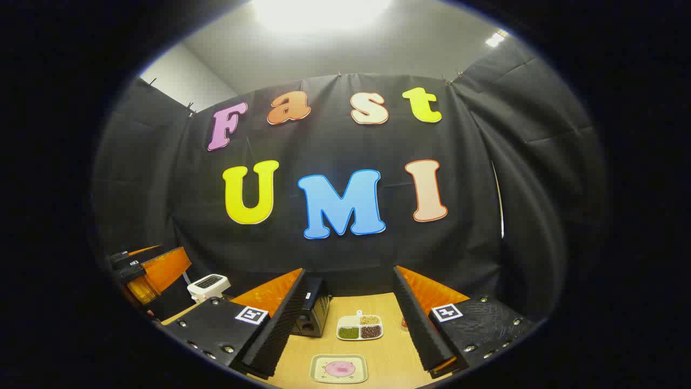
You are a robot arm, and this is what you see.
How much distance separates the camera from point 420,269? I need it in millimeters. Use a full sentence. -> Point 420,269 sits 704 millimeters from the camera.
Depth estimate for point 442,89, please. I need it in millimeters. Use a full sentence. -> The distance from the camera to point 442,89 is 834 millimeters.
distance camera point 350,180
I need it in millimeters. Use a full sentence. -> The z-distance from the camera to point 350,180 is 753 millimeters.
